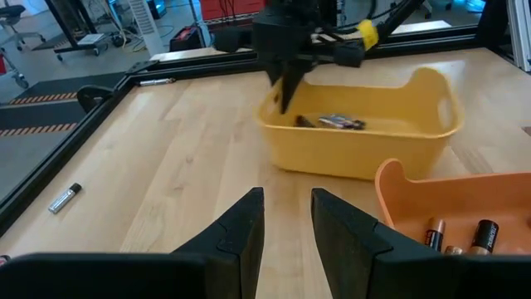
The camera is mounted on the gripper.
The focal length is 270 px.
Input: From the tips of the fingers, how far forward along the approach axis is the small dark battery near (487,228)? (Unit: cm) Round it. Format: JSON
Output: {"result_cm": 9}
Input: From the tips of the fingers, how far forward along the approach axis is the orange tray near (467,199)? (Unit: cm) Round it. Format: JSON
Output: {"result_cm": 11}
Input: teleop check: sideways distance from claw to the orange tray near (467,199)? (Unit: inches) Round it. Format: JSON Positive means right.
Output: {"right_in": 7}
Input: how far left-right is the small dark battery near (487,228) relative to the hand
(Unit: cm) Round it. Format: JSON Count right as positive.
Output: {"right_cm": 17}
